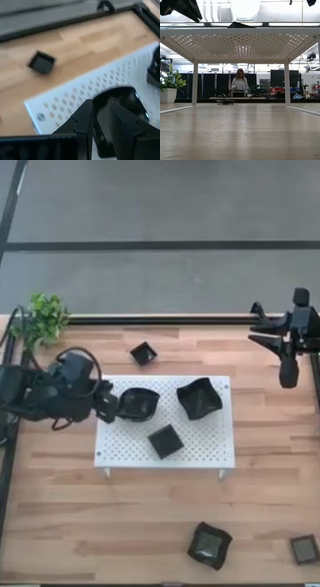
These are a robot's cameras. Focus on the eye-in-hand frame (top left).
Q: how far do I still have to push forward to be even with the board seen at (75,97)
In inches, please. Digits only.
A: 4
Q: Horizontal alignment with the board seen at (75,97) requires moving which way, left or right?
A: left
